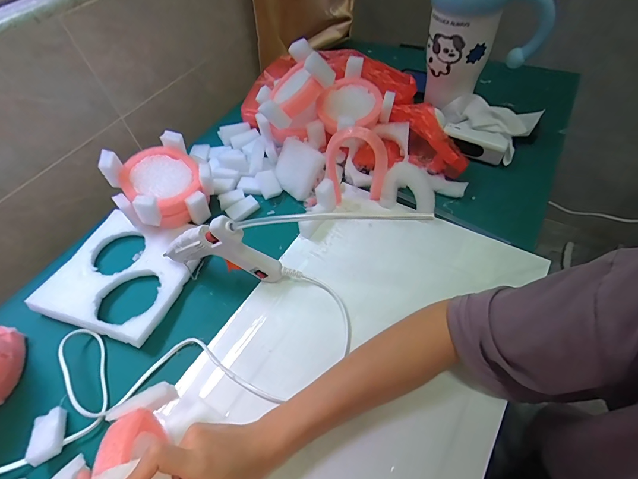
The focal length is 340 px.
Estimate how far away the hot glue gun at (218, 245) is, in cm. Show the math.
Edges: (167, 249), (282, 274)
True span ≈ 14.2 cm
Span in pixels = √((282 - 167)² + (274 - 249)²) = 118 px
Distance = focal length × true span / span in pixels = 340 × 14.2 / 118 = 40.9 cm
